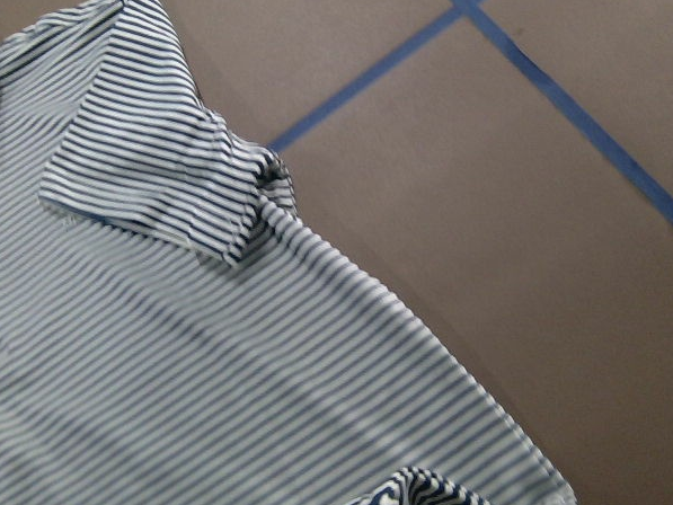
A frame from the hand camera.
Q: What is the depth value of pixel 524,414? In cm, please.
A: 25.7 cm
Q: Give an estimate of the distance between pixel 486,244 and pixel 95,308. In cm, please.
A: 23.5 cm
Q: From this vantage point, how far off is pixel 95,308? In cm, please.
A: 32.0 cm
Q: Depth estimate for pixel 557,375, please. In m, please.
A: 0.259 m
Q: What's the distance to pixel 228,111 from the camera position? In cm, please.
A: 34.9 cm
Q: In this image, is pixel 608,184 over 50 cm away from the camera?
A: nope
